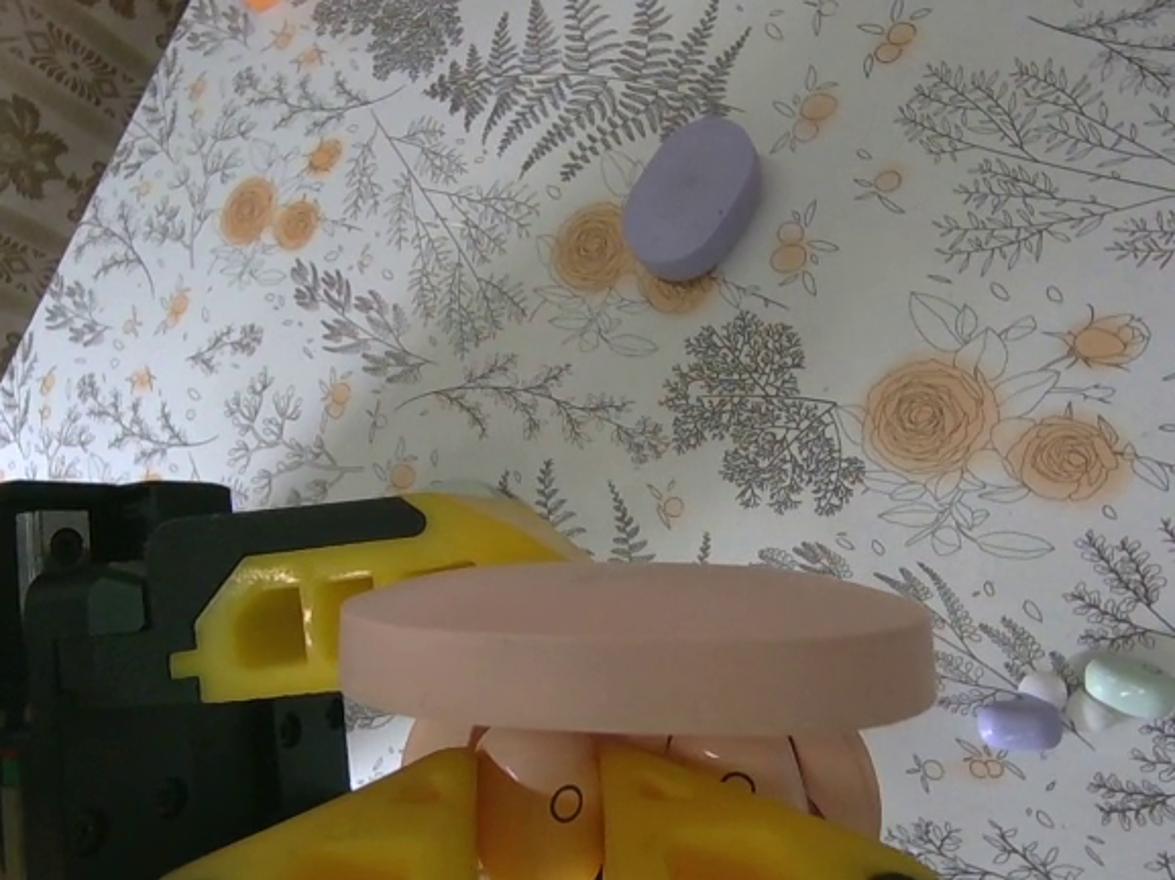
Which is farther away in this picture, the pinkish earbud or the closed lilac case? the closed lilac case
Width across the closed lilac case, please. Answer in centimeters. 4.5 cm
